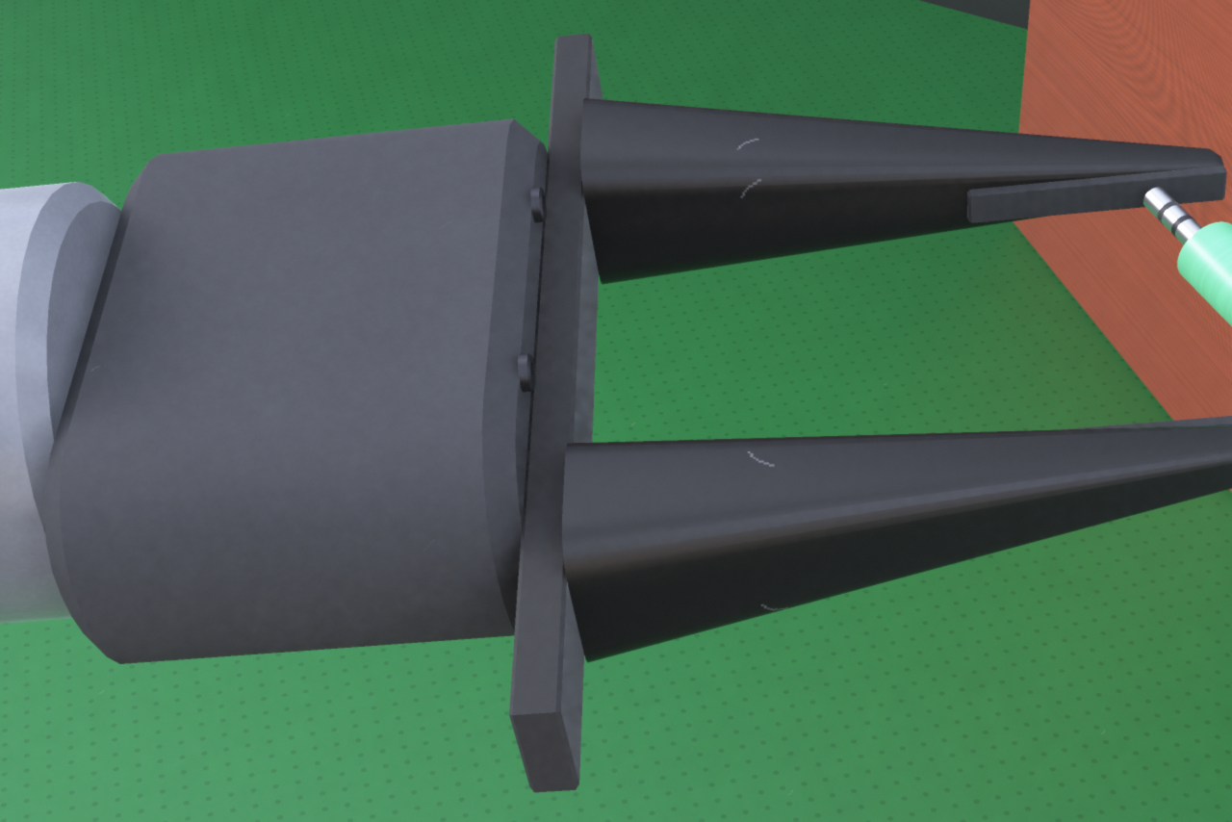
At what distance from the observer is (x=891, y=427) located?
2031mm

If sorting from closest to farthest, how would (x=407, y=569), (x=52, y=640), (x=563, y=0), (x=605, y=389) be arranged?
(x=407, y=569) < (x=52, y=640) < (x=605, y=389) < (x=563, y=0)

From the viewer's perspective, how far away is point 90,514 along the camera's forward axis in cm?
25.9

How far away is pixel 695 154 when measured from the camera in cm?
30.1

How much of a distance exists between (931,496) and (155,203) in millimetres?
120

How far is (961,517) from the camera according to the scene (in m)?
0.254

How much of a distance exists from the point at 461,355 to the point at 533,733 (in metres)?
0.052

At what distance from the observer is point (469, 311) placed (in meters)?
0.271

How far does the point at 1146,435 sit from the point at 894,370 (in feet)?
6.135

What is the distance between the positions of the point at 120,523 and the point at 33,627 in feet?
5.368

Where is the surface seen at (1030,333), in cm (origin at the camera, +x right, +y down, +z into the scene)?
(43.2, -8.1, 216.3)

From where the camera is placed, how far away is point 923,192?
0.300 meters

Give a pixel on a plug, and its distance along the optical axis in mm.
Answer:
(1198,251), 282 mm

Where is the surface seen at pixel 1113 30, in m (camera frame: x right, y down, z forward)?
(0.483, -0.370, 2.017)

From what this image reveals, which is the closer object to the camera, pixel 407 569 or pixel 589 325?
pixel 407 569

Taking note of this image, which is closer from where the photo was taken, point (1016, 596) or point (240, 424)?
point (240, 424)

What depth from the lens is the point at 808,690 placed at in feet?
5.654

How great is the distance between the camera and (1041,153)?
0.298 m
